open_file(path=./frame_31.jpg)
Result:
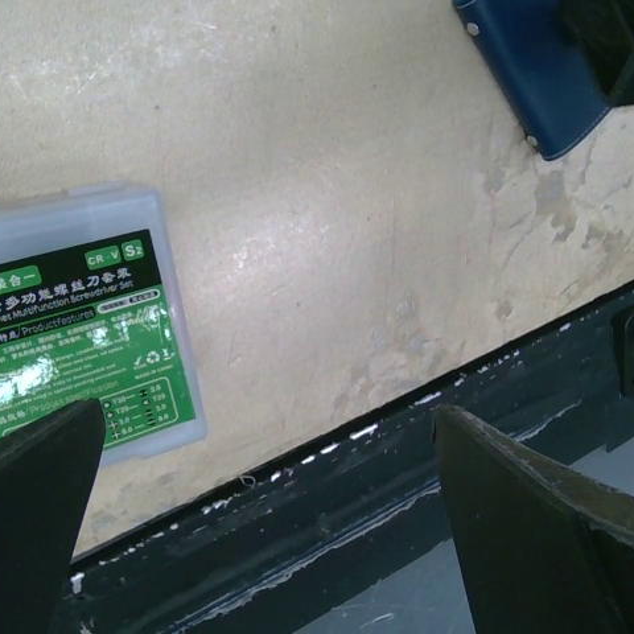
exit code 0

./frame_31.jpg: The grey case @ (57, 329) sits 9 cm from the gripper's fingertips.
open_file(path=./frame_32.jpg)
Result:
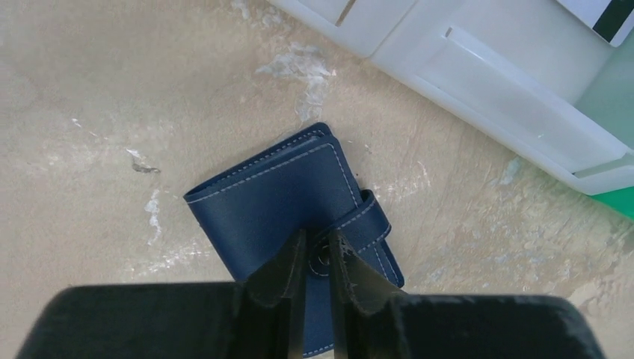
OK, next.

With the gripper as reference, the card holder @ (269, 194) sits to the left.
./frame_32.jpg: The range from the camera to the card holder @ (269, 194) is 15 cm.
